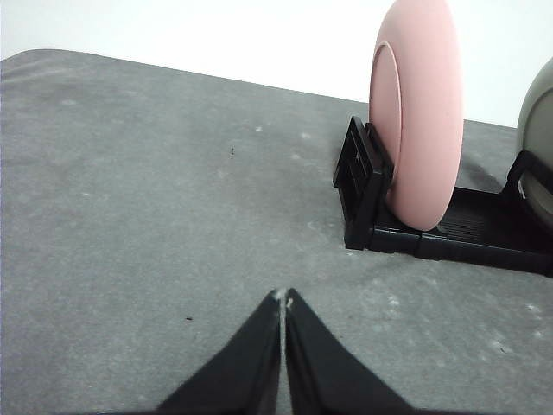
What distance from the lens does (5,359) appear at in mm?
209

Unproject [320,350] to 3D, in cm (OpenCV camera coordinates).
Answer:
(0.8, 3.1, 8.5)

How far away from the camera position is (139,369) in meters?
0.22

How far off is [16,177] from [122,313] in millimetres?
190

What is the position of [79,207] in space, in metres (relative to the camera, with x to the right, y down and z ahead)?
(-0.168, 0.000, 0.326)

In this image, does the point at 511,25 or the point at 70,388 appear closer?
the point at 70,388

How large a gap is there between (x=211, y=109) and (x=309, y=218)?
10.67 inches

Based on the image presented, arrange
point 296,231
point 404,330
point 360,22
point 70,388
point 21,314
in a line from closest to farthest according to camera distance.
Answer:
point 70,388
point 21,314
point 404,330
point 296,231
point 360,22

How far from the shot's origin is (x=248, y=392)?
0.236 ft

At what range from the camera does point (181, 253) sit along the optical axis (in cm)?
30.1

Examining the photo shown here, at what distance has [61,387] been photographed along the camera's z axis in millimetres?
202

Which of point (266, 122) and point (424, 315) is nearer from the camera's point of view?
point (424, 315)

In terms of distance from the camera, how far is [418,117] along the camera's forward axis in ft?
0.87

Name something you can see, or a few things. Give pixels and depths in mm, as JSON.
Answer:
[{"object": "pink plate", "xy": [423, 121], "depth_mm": 262}]

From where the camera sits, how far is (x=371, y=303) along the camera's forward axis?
293 millimetres

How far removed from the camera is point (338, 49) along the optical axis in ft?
2.21

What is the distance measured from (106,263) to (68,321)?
0.173ft

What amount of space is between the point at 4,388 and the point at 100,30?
24.48 inches
